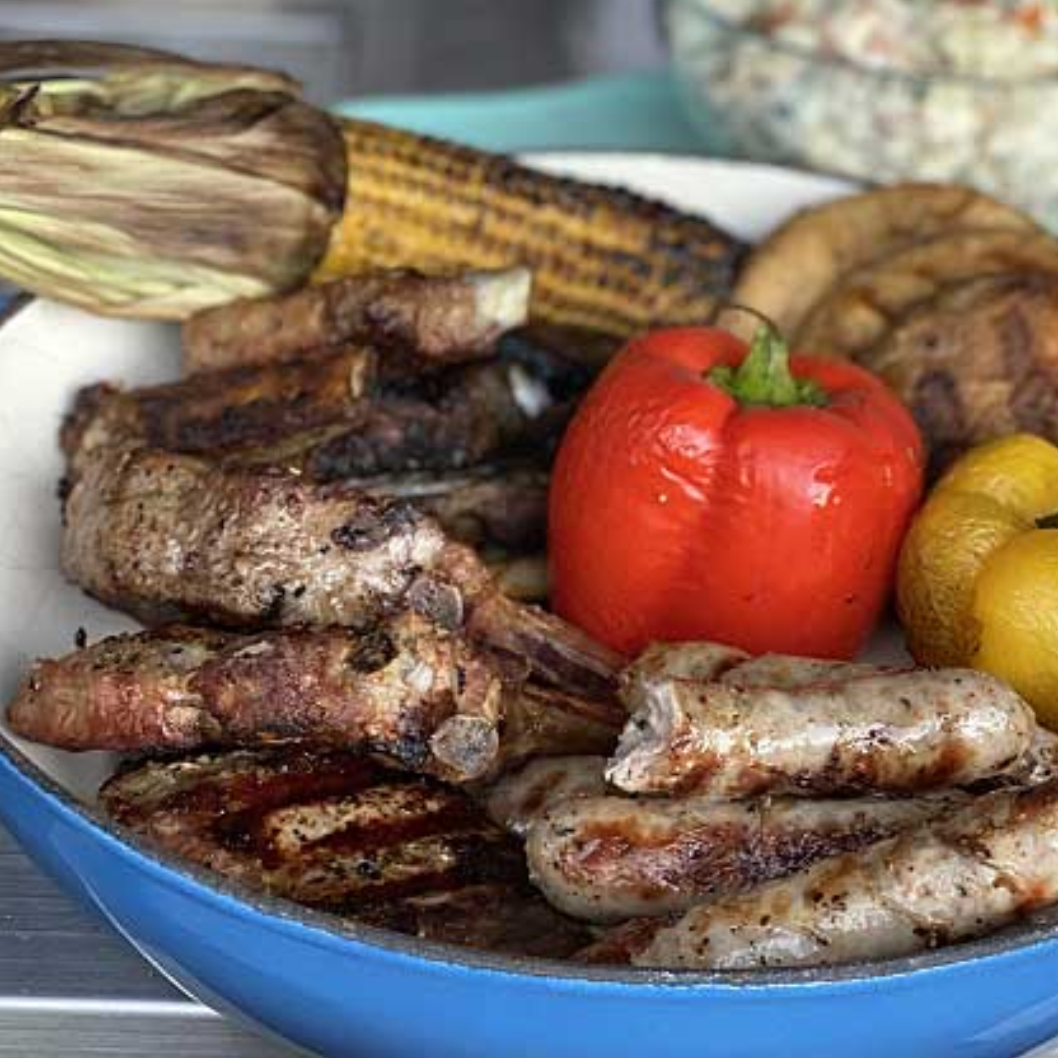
(1) Work out how far point [456, 245] is from the camera's viewpoint. Use centimetres. Leave out the unit.
Solution: 91.6
(2) I'm trying to tell which is farther from the camera, the lamb cutlet at pixel [309, 698] or the glass bowl.
Solution: glass bowl
(3) Has the browned sausage link at pixel [896, 891] got more than 100 cm of space between it and the camera? Return a boolean.
Solution: false
